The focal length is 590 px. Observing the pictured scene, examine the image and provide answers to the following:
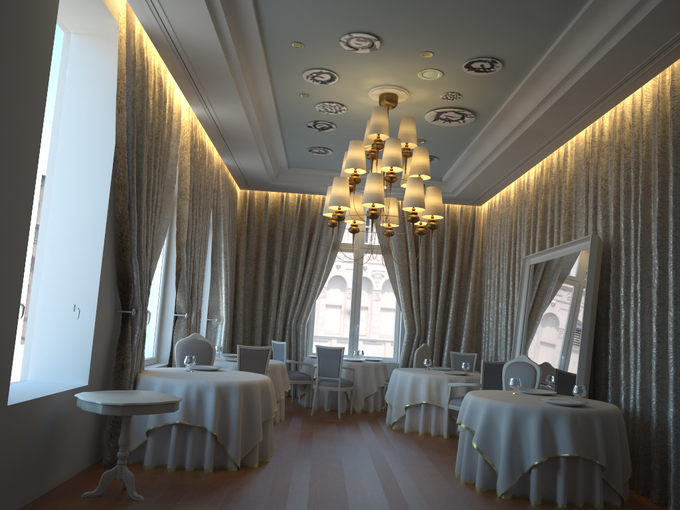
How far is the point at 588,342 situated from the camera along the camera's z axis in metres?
6.41

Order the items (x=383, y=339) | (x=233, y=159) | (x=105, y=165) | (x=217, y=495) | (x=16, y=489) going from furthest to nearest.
(x=383, y=339) > (x=233, y=159) > (x=105, y=165) > (x=217, y=495) > (x=16, y=489)

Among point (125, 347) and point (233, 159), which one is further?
point (233, 159)

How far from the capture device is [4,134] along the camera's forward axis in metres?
3.67

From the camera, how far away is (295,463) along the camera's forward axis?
6084 mm

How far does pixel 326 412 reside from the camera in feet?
32.1

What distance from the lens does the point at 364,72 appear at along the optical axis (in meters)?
6.71

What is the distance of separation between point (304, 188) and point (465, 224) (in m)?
3.43

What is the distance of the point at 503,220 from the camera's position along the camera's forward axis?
10.9m

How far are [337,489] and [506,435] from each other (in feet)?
5.25

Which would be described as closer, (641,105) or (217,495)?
(217,495)

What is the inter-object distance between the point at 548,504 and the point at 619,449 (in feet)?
2.76

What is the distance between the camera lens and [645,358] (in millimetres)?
5853

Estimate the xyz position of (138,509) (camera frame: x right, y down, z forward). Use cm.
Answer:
(-149, 187, 435)

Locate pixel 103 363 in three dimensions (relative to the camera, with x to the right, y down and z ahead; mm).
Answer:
(-2258, 1038, 5632)

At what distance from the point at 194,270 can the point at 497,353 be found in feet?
18.7

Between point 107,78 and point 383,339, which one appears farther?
point 383,339

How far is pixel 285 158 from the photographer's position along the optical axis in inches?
404

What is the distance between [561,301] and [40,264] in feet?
19.1

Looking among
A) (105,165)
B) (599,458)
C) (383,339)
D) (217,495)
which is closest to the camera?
(217,495)

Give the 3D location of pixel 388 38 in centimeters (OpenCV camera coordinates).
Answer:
(48, -217, 591)

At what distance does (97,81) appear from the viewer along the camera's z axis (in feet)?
18.4

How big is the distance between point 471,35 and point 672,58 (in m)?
1.83
